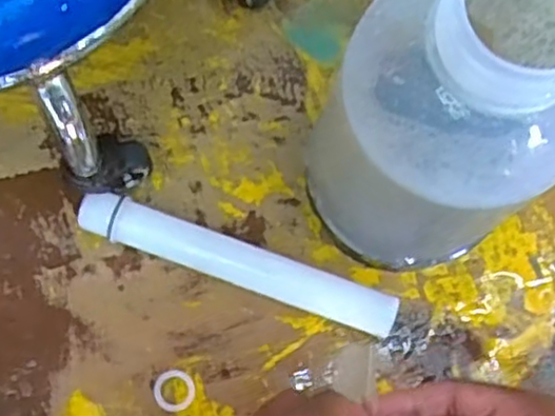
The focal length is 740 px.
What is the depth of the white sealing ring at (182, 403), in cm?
48.7
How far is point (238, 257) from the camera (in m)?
0.474
